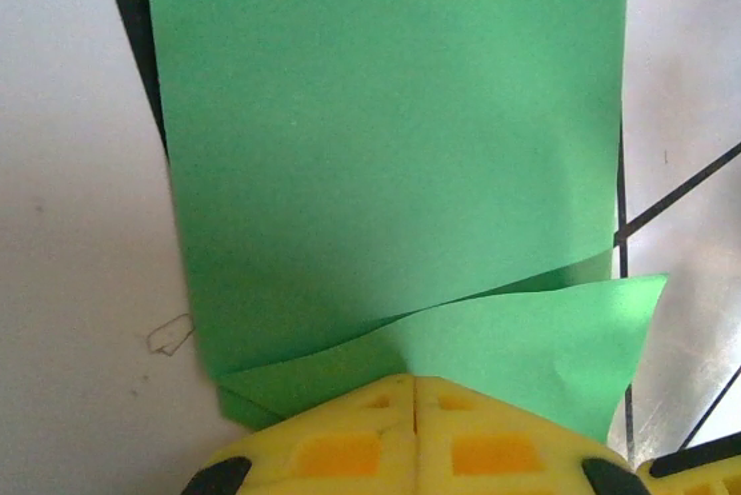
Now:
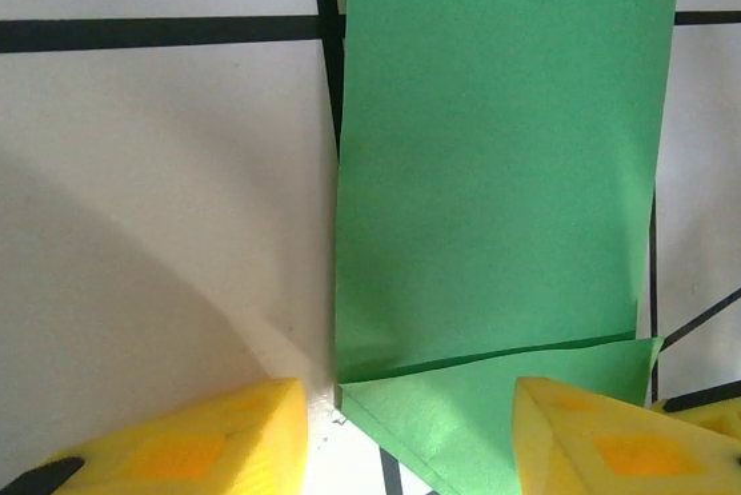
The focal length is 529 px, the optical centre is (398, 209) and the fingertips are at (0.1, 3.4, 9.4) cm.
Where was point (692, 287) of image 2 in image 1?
[664, 154]
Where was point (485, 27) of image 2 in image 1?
out of view
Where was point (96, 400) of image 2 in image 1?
out of view
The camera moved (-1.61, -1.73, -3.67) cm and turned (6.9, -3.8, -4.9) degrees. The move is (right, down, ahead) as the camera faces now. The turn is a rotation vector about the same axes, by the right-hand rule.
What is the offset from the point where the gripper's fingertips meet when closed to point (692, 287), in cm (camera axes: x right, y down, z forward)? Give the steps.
Match in image 1: (664, 154)
Lens distortion: small
Without the rotation = (664, 154) rotated by (-6.9, 3.8, 4.9) degrees = (710, 242)
Shift in y = 242 - 287 = -45 px
Pixels from centre = 242 - 209 = 33 px
Depth = (focal length * move down - pixels from centre * move ahead) / shift = (529 * (-1.73) - 33 * (-3.67)) / (-45) = (-915.17 - (-121.11)) / (-45) = -794.06 / (-45) = 17.6 cm
Right of the camera = (x - centre x) * depth / focal length = (692 - 398) * 17.6 / 529 = 9.8 cm
Down from the camera = (y - centre y) * depth / focal length = (287 - 209) * 17.6 / 529 = 2.6 cm
From the fingertips = (right, down, depth) - fingertips = (9.8, 2.6, 17.6) - (0.1, 3.4, 9.4) = (9.7, -0.8, 8.2) cm
If I closed now, would that point be between the fingertips? no
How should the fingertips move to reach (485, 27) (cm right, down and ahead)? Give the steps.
Match in image 1: out of view, so can't triangulate
Depth by eye: about 10.9 cm
Right of the camera = (x - centre x) * depth / focal length = (485 - 398) * 10.9 / 529 = 1.8 cm
Down from the camera = (y - centre y) * depth / focal length = (27 - 209) * 10.9 / 529 = -3.8 cm
From the fingertips = (right, down, depth) - fingertips = (1.8, -3.8, 10.9) - (0.1, 3.4, 9.4) = (1.7, -7.2, 1.5) cm
If I closed now, would that point be between the fingertips? no
